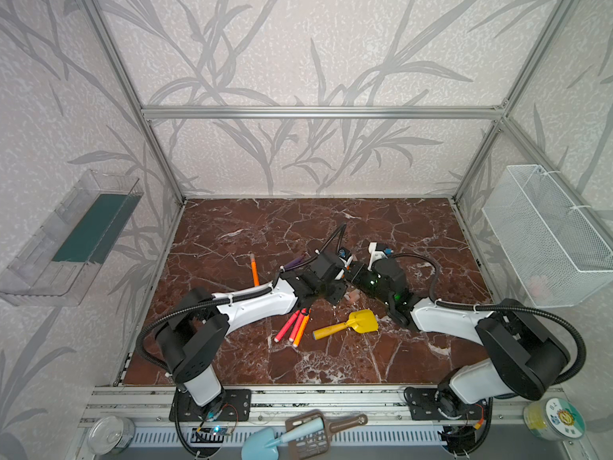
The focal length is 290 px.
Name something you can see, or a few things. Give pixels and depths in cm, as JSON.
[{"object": "yellow toy shovel", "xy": [363, 321], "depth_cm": 89.8}, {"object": "small circuit board", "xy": [220, 431], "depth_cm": 71.5}, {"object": "brown toy rake sieve", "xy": [295, 420], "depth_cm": 72.9}]
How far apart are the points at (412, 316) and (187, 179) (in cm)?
99.1
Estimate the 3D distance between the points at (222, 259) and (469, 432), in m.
0.87
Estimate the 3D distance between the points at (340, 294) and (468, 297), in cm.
48.5
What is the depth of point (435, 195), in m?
1.29
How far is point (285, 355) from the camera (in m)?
0.84
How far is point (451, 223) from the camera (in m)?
1.16
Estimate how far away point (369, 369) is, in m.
0.81
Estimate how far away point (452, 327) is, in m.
0.56
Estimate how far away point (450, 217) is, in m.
1.18
